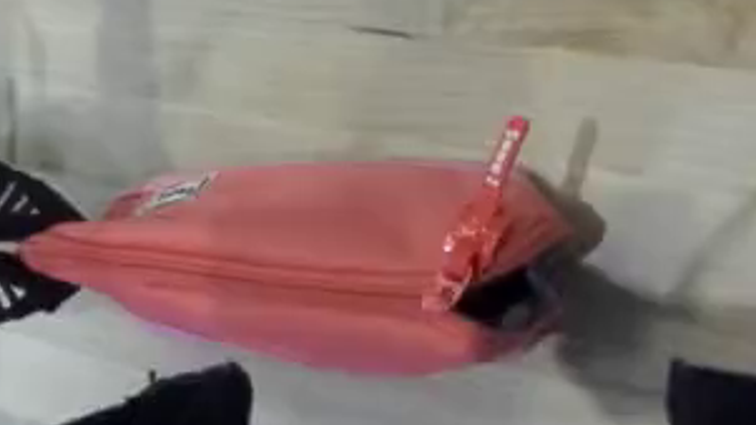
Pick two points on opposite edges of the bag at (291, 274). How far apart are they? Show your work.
Actual size: about 18.3 cm
Opposite edges: (120, 302), (571, 229)
Apparent size = sqrt((571 - 120)^2 + (302 - 229)^2) = 457 px
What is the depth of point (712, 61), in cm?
35.7
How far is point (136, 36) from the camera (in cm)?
45.5
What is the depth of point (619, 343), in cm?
38.4
